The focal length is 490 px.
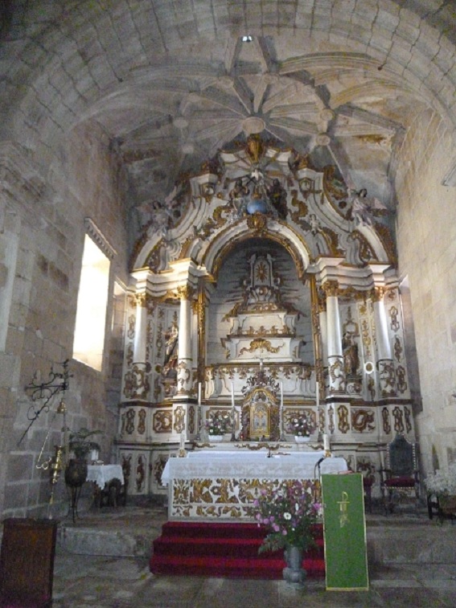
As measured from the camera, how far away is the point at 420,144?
31.0 ft

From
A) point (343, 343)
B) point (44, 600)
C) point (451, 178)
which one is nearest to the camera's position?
point (44, 600)

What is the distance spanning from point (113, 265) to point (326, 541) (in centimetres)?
730

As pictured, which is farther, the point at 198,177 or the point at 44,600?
the point at 198,177

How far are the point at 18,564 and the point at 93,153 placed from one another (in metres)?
7.79

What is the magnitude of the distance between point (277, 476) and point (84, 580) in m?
2.73

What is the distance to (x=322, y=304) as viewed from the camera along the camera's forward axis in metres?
10.9

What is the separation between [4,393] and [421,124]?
8573mm

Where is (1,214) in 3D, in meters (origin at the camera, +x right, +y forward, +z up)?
(-2.89, 6.24, 1.14)

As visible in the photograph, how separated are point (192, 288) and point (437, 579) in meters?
7.46

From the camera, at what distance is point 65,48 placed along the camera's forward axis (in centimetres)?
675

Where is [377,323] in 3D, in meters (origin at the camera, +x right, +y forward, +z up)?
(3.13, 10.27, -0.41)

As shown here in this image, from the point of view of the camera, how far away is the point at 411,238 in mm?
9898

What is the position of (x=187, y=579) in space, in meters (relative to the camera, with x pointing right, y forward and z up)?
(-0.41, 4.97, -2.79)

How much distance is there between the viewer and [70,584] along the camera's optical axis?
15.3ft

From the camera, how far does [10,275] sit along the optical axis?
6.43 meters

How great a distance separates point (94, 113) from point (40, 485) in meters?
6.43

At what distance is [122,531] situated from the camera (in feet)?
19.7

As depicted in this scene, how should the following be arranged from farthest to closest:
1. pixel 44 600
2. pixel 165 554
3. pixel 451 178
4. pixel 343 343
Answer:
pixel 343 343
pixel 451 178
pixel 165 554
pixel 44 600

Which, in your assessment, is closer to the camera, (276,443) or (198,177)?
(276,443)

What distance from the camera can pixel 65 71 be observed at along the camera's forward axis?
6895mm

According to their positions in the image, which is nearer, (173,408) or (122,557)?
(122,557)

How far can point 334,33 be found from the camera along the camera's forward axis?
7.34m
